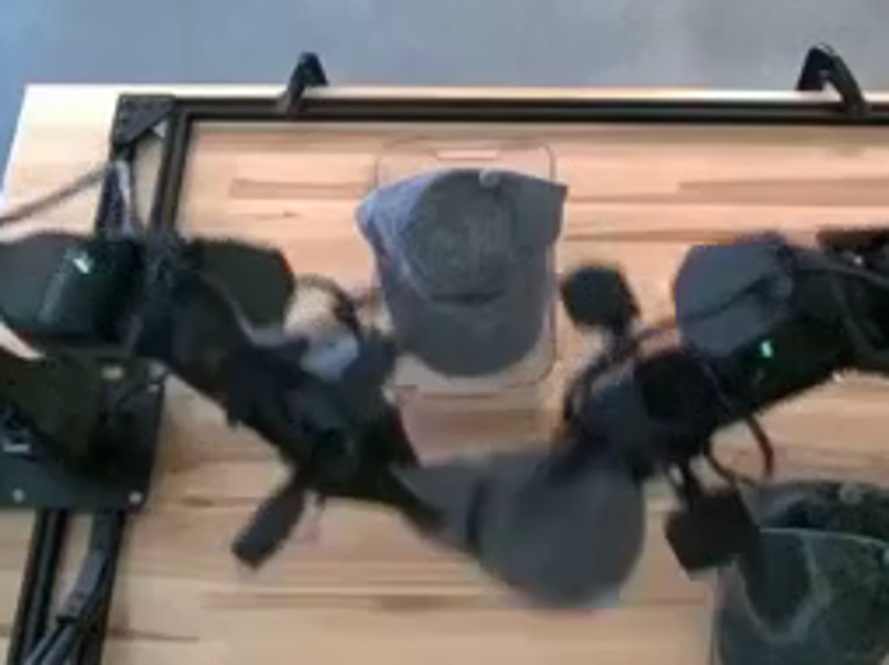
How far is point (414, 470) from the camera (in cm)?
69.0
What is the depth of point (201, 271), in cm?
58.8
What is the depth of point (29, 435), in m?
0.892
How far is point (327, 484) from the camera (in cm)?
66.0
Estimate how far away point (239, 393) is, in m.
0.655
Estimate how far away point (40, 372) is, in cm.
89.5
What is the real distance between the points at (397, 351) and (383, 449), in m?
0.061
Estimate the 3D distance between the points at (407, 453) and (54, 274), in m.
0.230
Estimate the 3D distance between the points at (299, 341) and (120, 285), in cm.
10.6
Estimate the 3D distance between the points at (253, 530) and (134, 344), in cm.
12.1
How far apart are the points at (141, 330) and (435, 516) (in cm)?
20.8
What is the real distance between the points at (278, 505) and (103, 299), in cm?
15.6
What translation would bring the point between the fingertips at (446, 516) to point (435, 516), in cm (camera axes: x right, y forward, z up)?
-0.6, -0.6, 0.1
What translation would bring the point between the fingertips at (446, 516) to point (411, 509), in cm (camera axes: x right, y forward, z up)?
-2.1, -0.8, 0.6
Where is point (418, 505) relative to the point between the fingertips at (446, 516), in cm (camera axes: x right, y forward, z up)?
-1.6, -1.4, 0.9
